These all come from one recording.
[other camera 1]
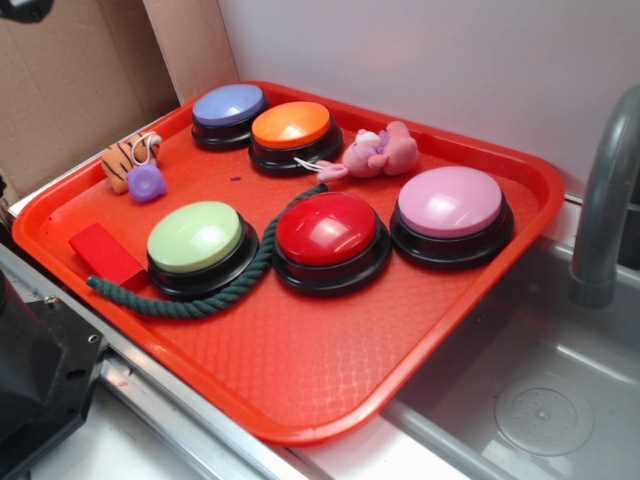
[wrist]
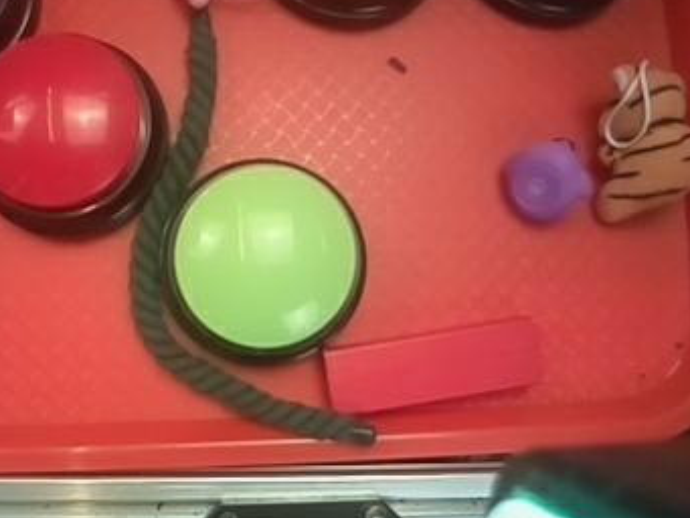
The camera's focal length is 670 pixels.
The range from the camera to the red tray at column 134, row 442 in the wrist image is 26.4 cm.
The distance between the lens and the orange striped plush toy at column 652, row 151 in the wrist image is 29.1 cm.
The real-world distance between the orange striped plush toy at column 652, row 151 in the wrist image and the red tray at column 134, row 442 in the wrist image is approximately 24.4 cm.
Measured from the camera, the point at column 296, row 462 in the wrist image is 27.1 cm away.
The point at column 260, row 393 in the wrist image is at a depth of 27.4 cm.
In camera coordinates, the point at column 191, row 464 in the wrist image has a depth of 26.5 cm.
